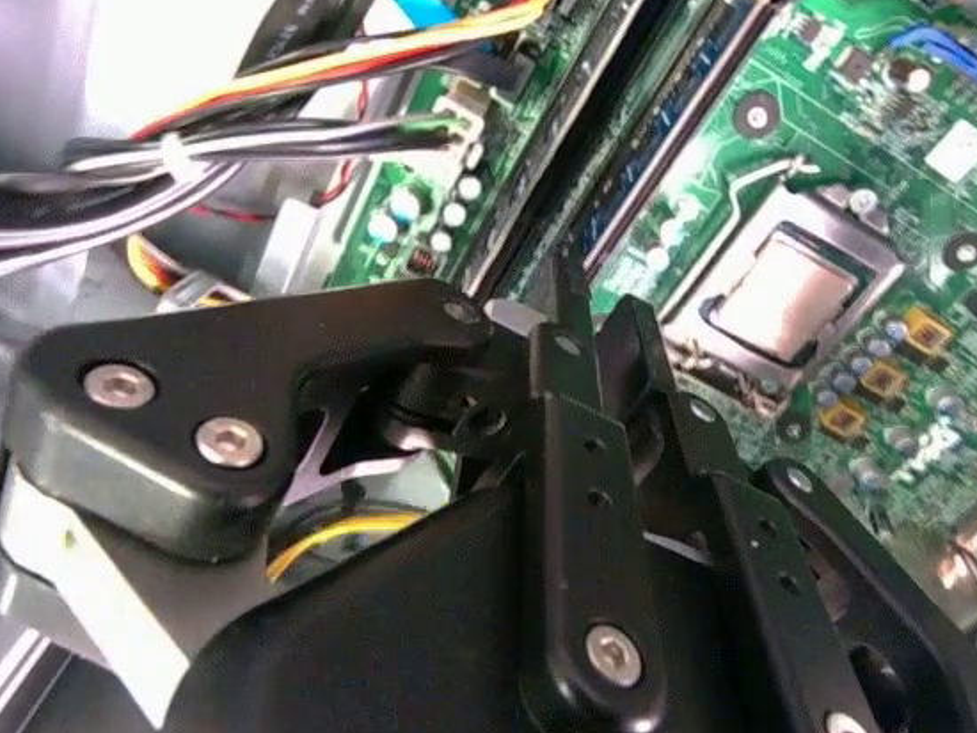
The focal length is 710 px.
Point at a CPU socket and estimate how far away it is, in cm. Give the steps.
Pixel: (786, 284)
Edge pixels: (703, 379), (850, 210)
Apparent size = √((850 − 703)² + (379 − 210)²) = 224 px
True size ≈ 6.5 cm
Depth = focal length × true size / apparent size = 710 × 6.5 / 224 = 20.6 cm
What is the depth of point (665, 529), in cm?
10.9
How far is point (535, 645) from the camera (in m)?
0.07
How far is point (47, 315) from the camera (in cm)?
17.4
